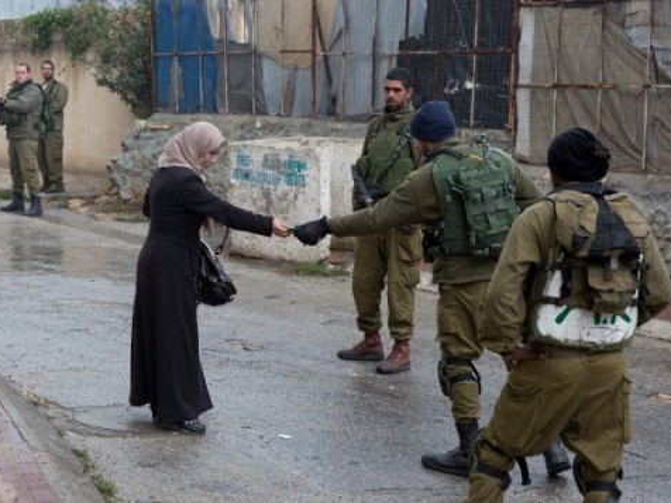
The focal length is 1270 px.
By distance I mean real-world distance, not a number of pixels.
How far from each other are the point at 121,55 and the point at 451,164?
1281cm

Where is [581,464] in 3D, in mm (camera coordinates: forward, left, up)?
(4941, -950, -822)

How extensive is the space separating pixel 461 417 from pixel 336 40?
29.0 ft

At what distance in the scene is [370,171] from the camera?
8309 millimetres

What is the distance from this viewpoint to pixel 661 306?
16.3 feet

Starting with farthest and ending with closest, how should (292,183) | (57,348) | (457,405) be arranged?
(292,183) > (57,348) > (457,405)

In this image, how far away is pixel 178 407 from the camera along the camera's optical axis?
6610 mm

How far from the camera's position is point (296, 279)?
11949 mm

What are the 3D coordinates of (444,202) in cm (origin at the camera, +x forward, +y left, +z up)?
(616, -53, 24)

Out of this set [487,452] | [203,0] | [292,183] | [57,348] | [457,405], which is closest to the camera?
[487,452]

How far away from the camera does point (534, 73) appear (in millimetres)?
11881

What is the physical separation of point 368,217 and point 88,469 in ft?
5.94

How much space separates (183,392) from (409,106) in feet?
8.84

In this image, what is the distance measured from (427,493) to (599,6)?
6.50m

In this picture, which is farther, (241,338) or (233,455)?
(241,338)

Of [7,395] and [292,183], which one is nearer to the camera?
[7,395]

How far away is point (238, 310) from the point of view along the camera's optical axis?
1031cm

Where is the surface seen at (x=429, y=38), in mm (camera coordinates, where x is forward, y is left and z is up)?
(13110, -963, 2186)

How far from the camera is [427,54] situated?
1313 cm

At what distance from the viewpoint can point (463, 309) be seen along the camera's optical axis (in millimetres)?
6334

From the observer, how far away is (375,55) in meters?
13.8

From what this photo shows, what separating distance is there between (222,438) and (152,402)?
0.42m

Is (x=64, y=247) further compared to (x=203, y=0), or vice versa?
(x=203, y=0)
